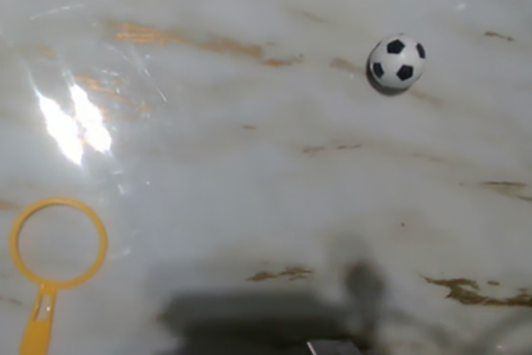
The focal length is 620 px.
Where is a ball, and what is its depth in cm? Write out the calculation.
Pixel: (398, 56)
Opposite edges: (369, 61), (424, 61)
Span in the image = 424 - 369 = 55 px
Physical span ≈ 3.5 cm
Distance = focal length · physical span / span in the image = 620 · 3.5 / 55 = 39.5 cm
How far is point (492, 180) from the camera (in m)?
0.449
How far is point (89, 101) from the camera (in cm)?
40.7
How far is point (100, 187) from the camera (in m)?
0.409
